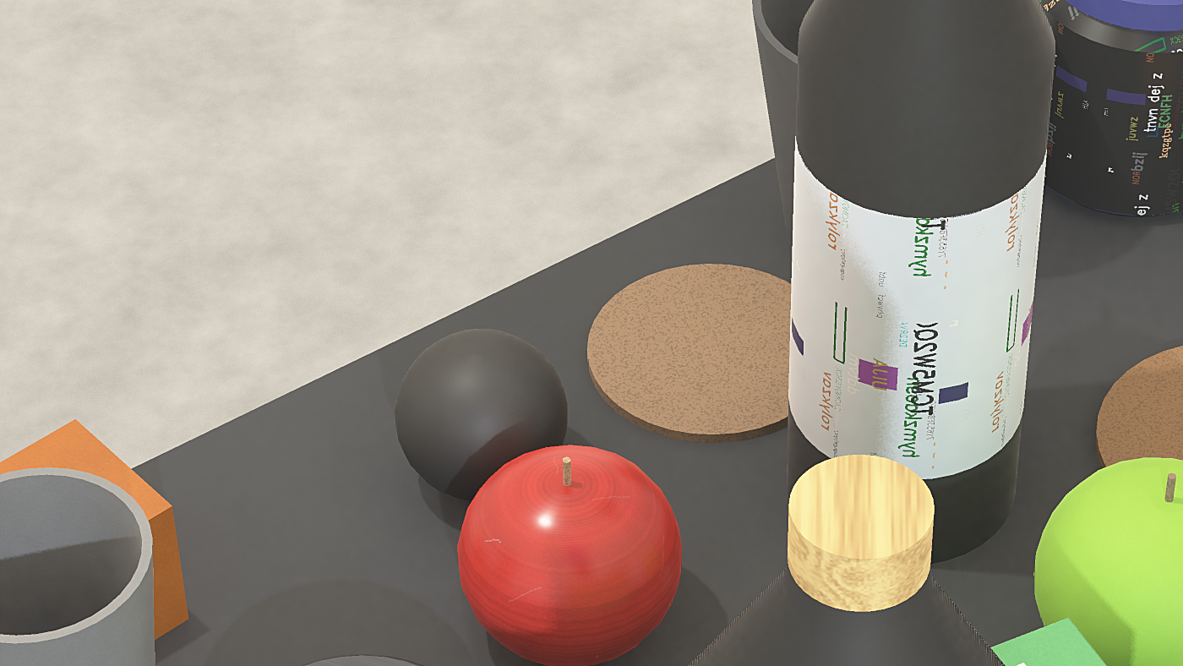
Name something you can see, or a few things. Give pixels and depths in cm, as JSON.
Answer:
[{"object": "ball", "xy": [477, 408], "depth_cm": 111.9}]

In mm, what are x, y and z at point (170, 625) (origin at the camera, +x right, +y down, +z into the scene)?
(-135, 94, 1117)

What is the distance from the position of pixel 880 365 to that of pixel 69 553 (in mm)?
253

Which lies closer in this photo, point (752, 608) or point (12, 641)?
point (752, 608)

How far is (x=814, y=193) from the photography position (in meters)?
1.049

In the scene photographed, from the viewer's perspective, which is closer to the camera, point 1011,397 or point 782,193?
point 1011,397

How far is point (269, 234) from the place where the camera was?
257.6 centimetres

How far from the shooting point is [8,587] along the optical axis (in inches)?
40.71

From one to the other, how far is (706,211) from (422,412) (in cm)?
18.1

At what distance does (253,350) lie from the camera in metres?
2.486

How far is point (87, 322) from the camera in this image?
2.511 m

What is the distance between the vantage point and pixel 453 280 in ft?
8.320

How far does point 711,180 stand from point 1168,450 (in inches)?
57.47

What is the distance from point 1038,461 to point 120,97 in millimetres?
1629

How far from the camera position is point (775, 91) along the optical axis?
118.9 centimetres

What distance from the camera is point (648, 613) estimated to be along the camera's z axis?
1076 millimetres

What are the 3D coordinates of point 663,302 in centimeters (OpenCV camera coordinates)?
(2.5, -1.0, 122.1)

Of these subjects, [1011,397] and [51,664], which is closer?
[51,664]
